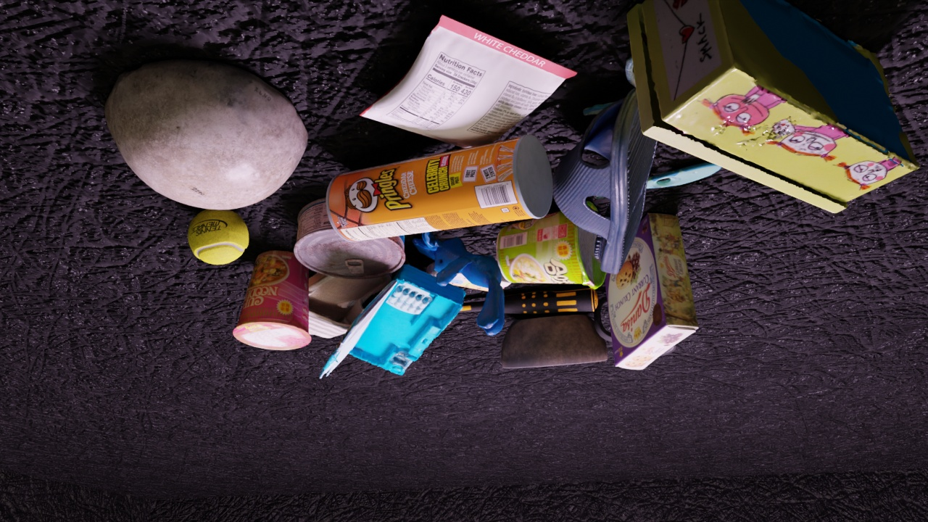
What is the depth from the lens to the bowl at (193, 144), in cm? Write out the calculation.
Opposite edges: (109, 131), (307, 131)
Actual size across the view ≈ 18.4 cm
Size in pixels = 307 − 109 = 198 px
Focal length ≈ 670 px
Distance = focal length × actual size ÷ size in pixels = 670 × 18.4 ÷ 198 = 62.3 cm
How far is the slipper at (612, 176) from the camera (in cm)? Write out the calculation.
Opposite edges: (635, 92), (601, 267)
Actual size across the view ≈ 17.3 cm
Size in pixels = √((635 − 601)² + (267 − 92)²) = 178 px
Distance = focal length × actual size ÷ size in pixels = 670 × 17.3 ÷ 178 = 65.1 cm
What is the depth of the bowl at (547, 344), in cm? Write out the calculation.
Opposite edges: (501, 351), (605, 342)
Actual size across the view ≈ 16.0 cm
Size in pixels = √((605 − 501)² + (351 − 342)²) = 104 px
Distance = focal length × actual size ÷ size in pixels = 670 × 16.0 ÷ 104 = 103.1 cm
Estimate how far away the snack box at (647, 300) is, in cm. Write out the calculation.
Opposite edges: (644, 217), (661, 356)
Actual size across the view ≈ 17.1 cm
Size in pixels = √((661 − 644)² + (356 − 217)²) = 140 px
Distance = focal length × actual size ÷ size in pixels = 670 × 17.1 ÷ 140 = 81.8 cm
